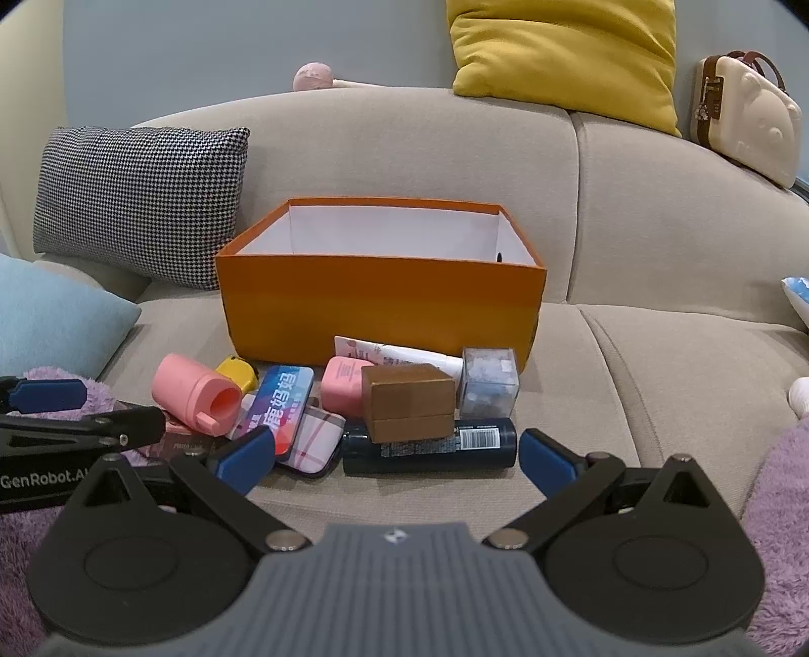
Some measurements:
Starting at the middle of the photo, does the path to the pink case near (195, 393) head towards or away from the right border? Away from.
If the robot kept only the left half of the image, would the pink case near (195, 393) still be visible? Yes.
